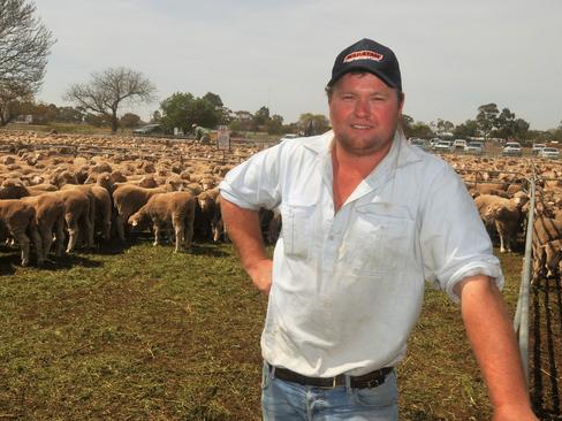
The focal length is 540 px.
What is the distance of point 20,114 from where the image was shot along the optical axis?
72963 mm

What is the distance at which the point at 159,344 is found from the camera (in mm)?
6776

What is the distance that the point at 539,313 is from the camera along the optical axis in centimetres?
869

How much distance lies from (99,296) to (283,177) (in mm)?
7051

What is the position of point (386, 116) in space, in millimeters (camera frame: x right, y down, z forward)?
(415, -370, 2117)

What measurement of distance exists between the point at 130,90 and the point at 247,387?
6749cm

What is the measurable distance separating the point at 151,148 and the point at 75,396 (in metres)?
30.6

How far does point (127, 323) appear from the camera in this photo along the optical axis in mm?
7435

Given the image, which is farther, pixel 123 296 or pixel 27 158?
pixel 27 158

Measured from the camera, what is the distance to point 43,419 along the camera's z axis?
4.97m

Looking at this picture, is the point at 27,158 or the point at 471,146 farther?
the point at 471,146

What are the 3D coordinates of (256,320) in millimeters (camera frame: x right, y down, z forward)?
(-353, 1566, 7662)

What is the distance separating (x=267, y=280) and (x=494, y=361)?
1.17m

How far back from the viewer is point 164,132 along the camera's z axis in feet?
246

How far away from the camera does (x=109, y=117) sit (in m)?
69.4

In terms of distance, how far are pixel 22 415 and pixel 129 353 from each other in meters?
1.56

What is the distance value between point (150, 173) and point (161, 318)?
12.0m

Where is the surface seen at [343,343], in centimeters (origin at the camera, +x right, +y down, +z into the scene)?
(25, 52, 212)

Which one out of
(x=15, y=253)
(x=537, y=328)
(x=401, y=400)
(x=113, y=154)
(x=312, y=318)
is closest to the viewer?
(x=312, y=318)

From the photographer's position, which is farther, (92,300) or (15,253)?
(15,253)

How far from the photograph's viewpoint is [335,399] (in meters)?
2.13

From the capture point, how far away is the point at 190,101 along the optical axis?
73.1 metres

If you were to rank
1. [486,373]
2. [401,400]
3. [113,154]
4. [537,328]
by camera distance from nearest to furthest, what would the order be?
[486,373] < [401,400] < [537,328] < [113,154]
